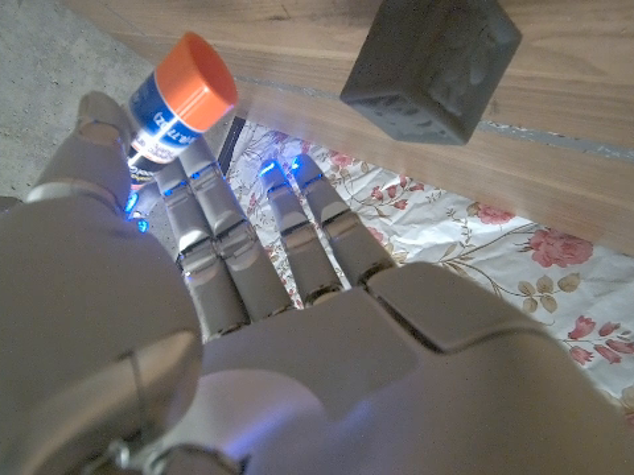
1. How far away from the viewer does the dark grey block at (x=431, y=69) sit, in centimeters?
Close to 14.9 cm.
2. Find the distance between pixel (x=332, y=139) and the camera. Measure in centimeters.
Looks like 55.9 cm.
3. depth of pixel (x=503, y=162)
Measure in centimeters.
Roughly 32.2 cm.
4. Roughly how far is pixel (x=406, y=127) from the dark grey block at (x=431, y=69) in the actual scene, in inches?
Looks like 1.5 in.
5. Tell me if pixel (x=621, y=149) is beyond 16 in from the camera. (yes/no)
No
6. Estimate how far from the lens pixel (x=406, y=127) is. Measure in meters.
0.183 m from the camera.
